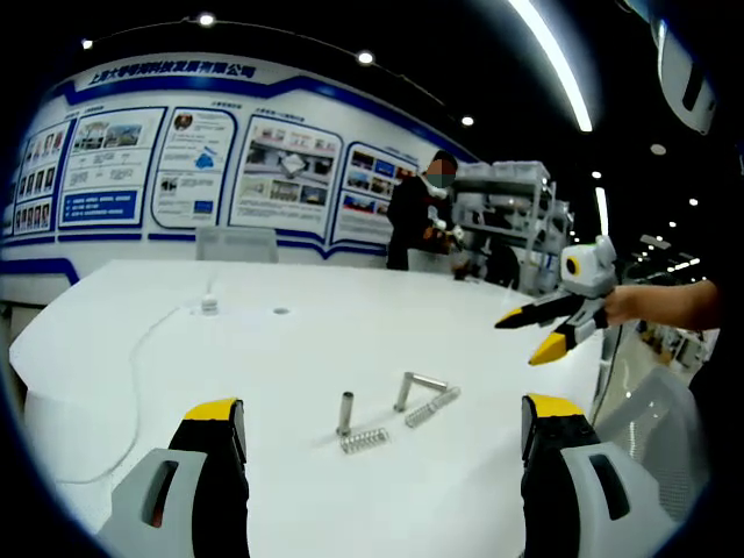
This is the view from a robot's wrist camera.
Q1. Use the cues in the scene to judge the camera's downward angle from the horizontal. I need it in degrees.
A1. 11 degrees.

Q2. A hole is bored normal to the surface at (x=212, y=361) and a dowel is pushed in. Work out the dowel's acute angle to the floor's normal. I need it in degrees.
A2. 0 degrees.

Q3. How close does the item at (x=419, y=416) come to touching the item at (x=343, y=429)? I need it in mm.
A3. 72 mm.

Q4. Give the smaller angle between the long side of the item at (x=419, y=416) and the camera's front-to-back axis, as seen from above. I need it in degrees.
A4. 47 degrees.

